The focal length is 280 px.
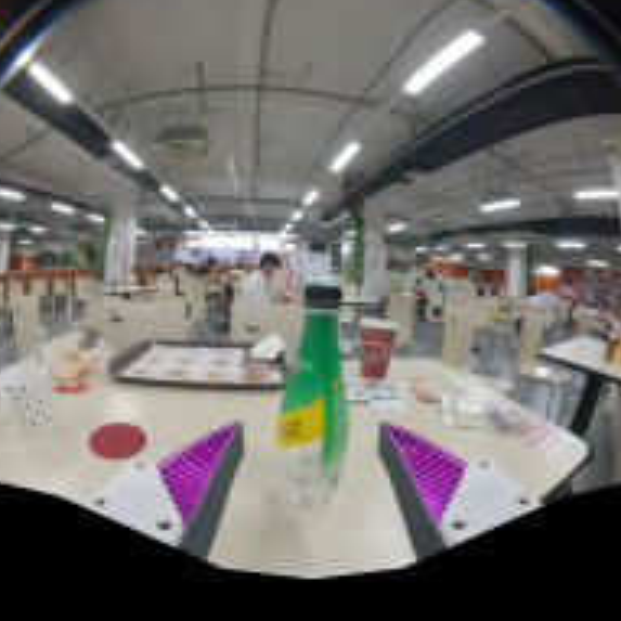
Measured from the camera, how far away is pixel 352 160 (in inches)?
199.24

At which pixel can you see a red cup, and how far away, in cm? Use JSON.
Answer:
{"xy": [375, 352], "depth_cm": 60.6}

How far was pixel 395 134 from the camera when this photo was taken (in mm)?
3808

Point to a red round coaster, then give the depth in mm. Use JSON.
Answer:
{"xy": [118, 440], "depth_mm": 280}

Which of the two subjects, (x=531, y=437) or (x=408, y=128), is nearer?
(x=531, y=437)

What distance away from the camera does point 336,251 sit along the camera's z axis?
7.75 meters

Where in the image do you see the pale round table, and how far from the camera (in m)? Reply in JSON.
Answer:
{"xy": [255, 447], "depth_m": 0.331}

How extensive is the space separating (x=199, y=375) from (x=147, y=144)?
17.443 feet

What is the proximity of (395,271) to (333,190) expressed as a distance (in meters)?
2.74

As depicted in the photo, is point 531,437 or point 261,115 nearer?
point 531,437

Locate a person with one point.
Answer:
(251,297)

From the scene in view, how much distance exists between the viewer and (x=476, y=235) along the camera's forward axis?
6782 mm

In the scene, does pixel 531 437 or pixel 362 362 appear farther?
pixel 362 362

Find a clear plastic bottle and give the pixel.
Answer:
(313, 382)

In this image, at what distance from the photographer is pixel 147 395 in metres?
0.43

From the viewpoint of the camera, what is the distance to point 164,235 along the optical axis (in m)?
6.89

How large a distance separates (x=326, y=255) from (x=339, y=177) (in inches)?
92.03

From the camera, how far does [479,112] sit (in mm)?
2227

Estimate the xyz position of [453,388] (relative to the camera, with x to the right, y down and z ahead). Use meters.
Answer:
(0.317, 0.171, 0.556)

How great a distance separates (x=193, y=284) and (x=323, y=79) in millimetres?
3179

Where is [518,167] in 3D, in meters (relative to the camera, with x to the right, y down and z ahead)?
(3.660, -2.586, 3.460)

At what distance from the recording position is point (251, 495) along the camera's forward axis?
0.787 feet

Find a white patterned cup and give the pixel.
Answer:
[30,395]
